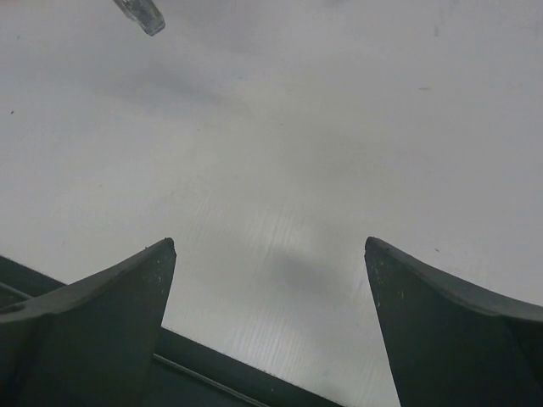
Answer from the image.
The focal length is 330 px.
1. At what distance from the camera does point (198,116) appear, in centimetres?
Estimated at 39.0 centimetres.
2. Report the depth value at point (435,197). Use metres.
0.341 metres.
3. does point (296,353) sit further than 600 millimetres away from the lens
Nope
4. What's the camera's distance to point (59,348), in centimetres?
It's roughly 7.1 centimetres from the lens.
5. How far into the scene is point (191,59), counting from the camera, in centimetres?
That's 40.0 centimetres.
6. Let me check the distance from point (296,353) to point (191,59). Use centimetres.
Just about 35.8 centimetres.
